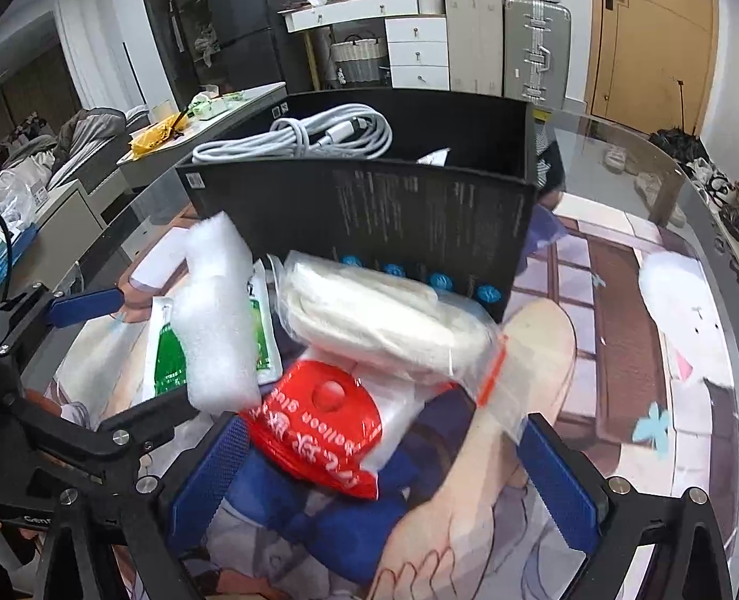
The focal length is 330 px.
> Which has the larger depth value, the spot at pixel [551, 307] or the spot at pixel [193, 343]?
I think the spot at pixel [551, 307].
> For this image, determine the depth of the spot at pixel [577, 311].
Estimated at 0.143 m.
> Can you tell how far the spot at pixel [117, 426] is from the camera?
Estimated at 0.088 m.
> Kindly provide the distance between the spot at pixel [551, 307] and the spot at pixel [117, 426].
It comes to 0.201 m.
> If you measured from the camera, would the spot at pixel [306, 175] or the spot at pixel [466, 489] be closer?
It's the spot at pixel [466, 489].
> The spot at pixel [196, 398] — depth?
I'd say 0.106 m.
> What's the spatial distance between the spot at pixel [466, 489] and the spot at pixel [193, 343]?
Around 0.116 m, point to point.
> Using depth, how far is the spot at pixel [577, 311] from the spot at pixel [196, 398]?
0.179 m or so.
